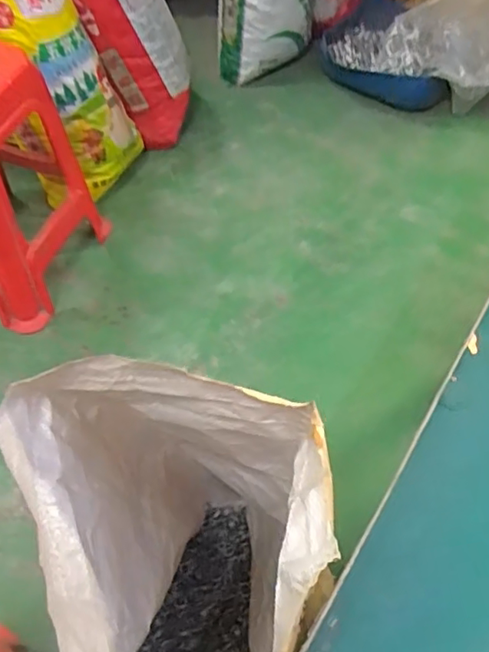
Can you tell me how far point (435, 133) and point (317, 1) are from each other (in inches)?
22.42

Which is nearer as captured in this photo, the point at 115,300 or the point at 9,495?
the point at 9,495

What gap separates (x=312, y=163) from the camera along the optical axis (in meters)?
1.773

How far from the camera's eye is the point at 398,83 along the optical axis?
1.897 m

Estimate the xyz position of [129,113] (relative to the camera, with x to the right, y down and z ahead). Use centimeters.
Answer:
(-33.8, -60.8, 180.4)

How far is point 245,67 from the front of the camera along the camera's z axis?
2.014 m

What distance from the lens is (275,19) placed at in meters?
2.022

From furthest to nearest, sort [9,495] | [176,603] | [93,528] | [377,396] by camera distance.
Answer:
[377,396]
[9,495]
[176,603]
[93,528]

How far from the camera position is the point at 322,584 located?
39.0cm

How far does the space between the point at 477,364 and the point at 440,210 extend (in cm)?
133.5

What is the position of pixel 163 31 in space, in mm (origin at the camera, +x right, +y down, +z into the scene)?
(-224, -788, 1715)

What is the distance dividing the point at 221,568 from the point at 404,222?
44.57 inches

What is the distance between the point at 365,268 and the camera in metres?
1.617

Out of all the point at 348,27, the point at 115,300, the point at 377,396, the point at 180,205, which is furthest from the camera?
the point at 348,27

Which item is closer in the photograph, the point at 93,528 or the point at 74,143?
the point at 93,528

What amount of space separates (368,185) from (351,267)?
0.310 m

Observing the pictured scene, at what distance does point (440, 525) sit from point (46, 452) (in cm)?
32.2

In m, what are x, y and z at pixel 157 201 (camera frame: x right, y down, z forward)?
(-0.251, -0.349, 1.745)

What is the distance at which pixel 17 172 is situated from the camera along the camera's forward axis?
166.8cm

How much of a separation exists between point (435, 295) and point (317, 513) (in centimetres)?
124.3

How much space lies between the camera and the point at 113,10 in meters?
1.645

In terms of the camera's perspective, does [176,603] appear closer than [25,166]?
Yes

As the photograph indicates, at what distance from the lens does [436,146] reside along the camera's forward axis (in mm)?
1865
